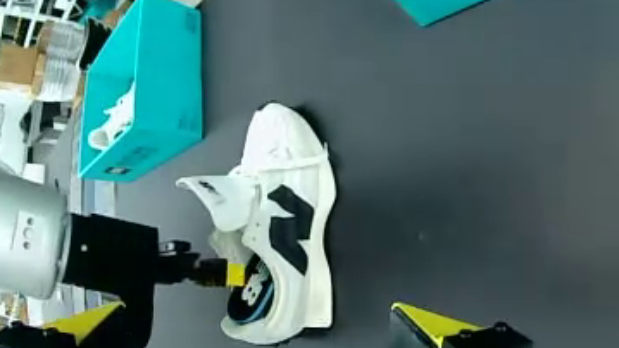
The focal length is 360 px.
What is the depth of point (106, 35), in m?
1.62
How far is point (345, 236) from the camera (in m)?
0.40
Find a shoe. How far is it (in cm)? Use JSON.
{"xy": [268, 209], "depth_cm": 38.9}
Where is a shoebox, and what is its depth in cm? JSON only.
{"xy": [150, 55], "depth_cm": 60.3}
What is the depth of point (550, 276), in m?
0.23
